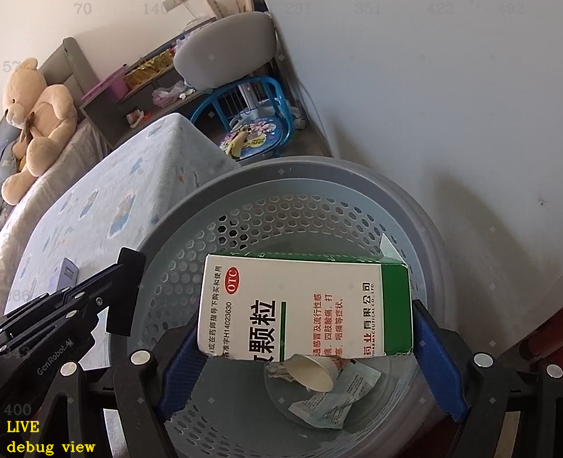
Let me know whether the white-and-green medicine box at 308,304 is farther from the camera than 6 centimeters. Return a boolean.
True

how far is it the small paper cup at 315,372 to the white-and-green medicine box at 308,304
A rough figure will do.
25 centimeters.

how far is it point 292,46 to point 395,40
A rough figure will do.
60 centimeters.

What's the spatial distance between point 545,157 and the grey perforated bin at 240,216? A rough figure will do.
26 centimeters.

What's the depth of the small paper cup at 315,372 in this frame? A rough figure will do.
30 centimeters.

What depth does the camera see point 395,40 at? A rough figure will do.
19 centimeters.

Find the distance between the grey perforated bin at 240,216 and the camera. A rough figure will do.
28 centimeters.

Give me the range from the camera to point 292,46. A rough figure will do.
67 centimeters.

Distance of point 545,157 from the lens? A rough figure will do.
9 centimeters.

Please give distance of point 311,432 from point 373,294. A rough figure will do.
31 centimeters.

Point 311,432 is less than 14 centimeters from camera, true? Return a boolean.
False

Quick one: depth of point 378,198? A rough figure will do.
19 centimeters.

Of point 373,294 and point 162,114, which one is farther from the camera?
Point 162,114.

